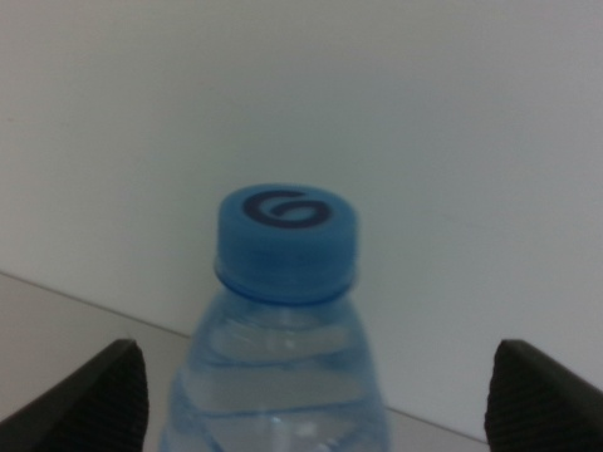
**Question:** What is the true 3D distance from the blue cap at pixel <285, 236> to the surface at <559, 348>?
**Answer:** 13.3 centimeters

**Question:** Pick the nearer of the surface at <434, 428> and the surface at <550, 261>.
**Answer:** the surface at <550, 261>

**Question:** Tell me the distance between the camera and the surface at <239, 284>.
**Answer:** 30.2 centimeters

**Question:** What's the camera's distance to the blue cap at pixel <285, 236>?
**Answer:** 27.3 centimeters

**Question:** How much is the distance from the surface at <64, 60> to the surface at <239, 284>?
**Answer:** 14.4 centimeters

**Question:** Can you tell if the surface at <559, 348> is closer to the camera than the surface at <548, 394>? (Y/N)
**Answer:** N

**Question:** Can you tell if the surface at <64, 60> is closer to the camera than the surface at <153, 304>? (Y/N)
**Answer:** Y

